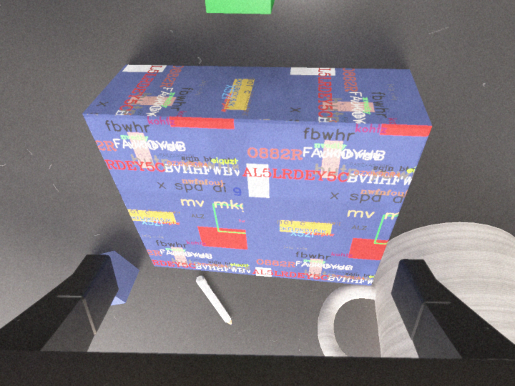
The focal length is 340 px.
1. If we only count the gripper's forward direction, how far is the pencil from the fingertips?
12.4 cm or so.
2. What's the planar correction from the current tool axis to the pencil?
About 3.9 cm left and 14.1 cm down.
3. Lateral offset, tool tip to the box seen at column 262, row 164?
Roughly 0.3 cm right for the box seen at column 262, row 164.
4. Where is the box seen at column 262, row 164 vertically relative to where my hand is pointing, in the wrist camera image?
Moving 2.8 cm up aligns it.
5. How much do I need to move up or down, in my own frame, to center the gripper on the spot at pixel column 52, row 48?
Nudge it 6.5 cm up.
